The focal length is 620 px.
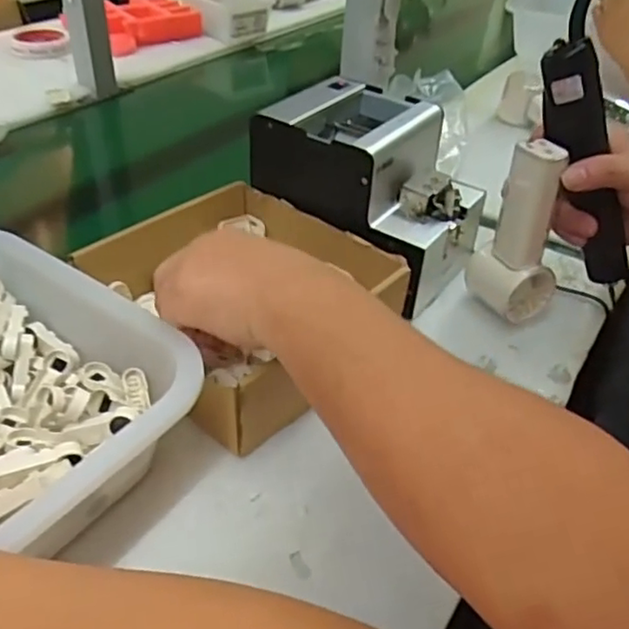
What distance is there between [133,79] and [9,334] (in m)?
0.643

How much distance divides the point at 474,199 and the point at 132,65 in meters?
0.645

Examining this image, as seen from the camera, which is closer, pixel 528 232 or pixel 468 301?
pixel 528 232

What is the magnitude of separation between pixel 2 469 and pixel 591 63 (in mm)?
473

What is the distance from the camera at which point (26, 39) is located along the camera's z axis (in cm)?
100.9

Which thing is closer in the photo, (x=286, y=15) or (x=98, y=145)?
(x=98, y=145)

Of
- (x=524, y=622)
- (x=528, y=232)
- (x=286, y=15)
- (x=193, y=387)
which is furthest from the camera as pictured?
(x=286, y=15)

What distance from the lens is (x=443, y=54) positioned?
6.773 ft

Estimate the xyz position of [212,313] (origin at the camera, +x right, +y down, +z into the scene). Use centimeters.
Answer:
(-6.3, -0.1, 38.3)

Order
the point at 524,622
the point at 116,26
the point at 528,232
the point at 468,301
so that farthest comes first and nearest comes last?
the point at 116,26, the point at 468,301, the point at 528,232, the point at 524,622

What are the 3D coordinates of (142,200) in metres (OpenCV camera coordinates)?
(-0.278, -0.185, 1.013)

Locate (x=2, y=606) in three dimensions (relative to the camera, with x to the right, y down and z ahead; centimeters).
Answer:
(-12.3, 11.5, 24.6)

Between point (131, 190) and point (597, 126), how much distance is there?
2.408 ft

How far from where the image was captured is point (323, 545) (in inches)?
14.94

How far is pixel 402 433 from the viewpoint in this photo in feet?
0.926

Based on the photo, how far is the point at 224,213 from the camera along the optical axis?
22.57 inches

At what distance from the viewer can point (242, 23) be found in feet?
3.597

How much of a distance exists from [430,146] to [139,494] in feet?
1.269

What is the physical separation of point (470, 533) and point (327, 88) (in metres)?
0.440

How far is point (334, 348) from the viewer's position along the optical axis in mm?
318

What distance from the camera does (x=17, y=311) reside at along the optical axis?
17.73 inches

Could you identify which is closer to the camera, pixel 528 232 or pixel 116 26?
pixel 528 232

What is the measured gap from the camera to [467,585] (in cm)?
26.1
